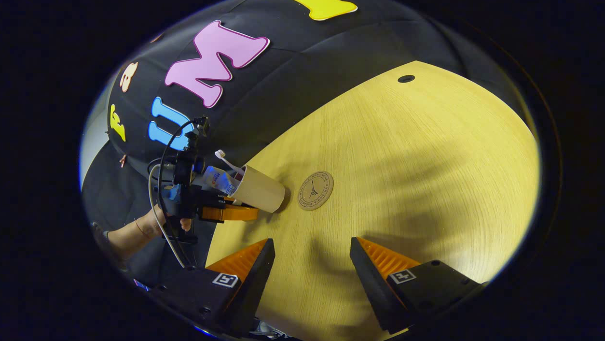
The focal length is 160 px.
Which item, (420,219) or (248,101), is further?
(248,101)

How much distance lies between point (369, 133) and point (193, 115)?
2.086 feet

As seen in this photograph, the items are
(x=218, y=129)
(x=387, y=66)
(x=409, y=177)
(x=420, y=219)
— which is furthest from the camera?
(x=218, y=129)

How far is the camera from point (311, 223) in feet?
0.794

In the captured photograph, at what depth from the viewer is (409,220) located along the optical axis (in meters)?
0.135

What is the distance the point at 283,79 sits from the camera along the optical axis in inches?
16.72

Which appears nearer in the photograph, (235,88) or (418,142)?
(418,142)

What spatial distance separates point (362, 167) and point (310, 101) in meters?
0.394

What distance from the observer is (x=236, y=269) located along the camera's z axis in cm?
8.1

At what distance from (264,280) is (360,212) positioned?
15.2 cm

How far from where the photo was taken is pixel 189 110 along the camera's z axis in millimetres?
454

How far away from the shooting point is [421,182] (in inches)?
5.83

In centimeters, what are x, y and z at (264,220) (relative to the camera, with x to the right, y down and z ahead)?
(-9.2, 13.8, 34.8)

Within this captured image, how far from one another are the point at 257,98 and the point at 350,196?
0.478 m

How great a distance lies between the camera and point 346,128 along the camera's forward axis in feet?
1.116

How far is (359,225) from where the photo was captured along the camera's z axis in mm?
180

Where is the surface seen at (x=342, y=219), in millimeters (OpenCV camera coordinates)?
(57, 79, 206)
